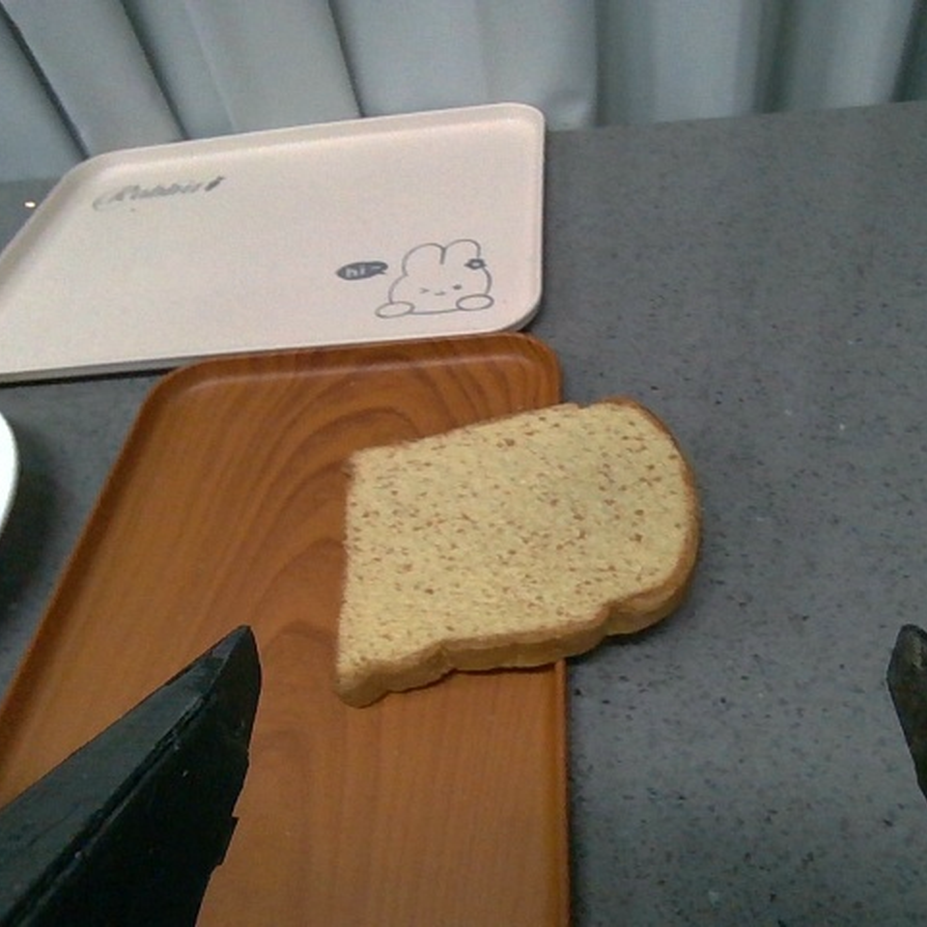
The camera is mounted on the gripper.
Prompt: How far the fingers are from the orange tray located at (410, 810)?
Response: 7.2 inches

